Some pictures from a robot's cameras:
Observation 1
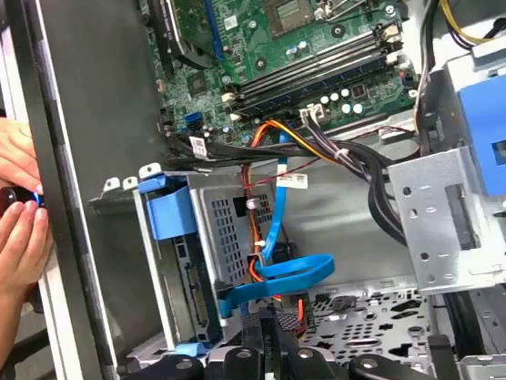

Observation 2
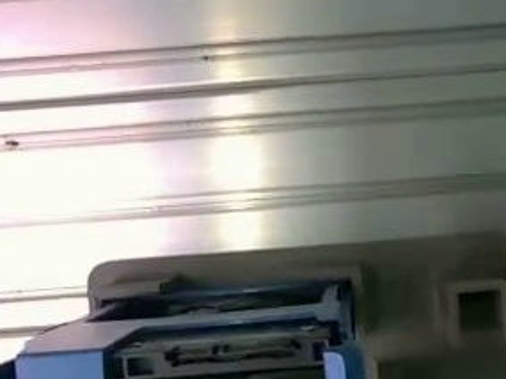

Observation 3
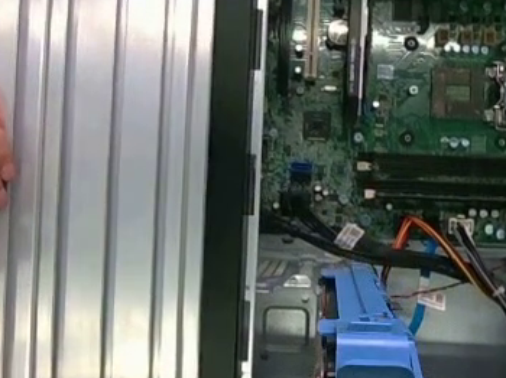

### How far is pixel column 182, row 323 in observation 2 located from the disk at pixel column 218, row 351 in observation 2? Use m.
Around 0.041 m.

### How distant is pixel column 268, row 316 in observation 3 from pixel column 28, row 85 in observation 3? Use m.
About 0.275 m apart.

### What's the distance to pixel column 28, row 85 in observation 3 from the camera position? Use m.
Estimated at 0.499 m.

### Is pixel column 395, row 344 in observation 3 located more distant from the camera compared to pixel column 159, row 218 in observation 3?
No

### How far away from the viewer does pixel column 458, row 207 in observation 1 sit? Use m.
Its depth is about 0.151 m.

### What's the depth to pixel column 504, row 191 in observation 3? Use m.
I'd estimate 0.427 m.

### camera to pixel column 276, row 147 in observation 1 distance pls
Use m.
It's roughly 0.285 m from the lens.

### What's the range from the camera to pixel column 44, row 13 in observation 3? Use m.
Maybe 0.499 m.

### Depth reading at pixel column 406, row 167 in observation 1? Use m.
0.157 m from the camera.

